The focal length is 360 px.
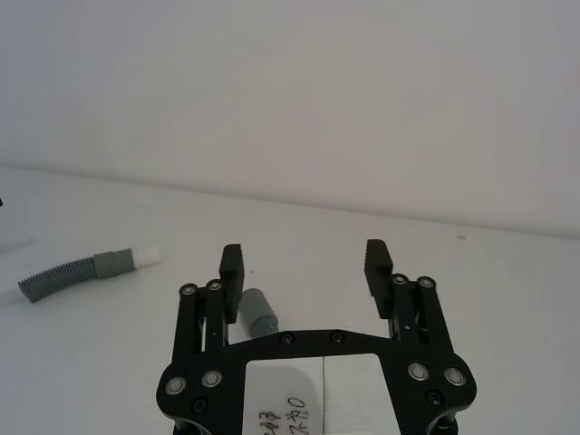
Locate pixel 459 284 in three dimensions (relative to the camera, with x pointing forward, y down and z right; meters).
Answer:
(0.385, 0.073, 0.183)

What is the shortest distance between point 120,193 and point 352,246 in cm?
33.2

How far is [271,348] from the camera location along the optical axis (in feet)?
0.380

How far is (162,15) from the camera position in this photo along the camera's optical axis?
0.402 m

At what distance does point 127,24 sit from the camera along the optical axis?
1.356 ft

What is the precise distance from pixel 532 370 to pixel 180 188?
47.0 cm

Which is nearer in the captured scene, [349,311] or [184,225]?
[349,311]

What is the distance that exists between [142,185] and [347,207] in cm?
30.1

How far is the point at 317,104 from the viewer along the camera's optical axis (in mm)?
428

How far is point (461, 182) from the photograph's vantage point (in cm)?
45.1

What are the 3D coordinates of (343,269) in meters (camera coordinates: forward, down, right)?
(0.387, 0.057, 0.056)

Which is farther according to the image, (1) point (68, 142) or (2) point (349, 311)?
(1) point (68, 142)

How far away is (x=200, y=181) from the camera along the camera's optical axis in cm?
52.0

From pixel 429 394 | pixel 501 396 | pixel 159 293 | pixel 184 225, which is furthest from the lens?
pixel 184 225

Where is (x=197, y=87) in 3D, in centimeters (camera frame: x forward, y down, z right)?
(44.2, -16.2, -11.8)

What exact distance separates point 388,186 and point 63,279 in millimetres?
389

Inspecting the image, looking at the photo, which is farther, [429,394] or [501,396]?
[501,396]

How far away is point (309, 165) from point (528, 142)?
262mm

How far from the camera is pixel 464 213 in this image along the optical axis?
0.474 m

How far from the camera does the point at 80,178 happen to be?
53.4 centimetres

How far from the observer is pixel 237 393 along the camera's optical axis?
0.338ft

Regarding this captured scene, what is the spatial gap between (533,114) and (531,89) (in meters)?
0.030

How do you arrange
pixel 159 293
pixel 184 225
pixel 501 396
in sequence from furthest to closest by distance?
pixel 184 225, pixel 159 293, pixel 501 396
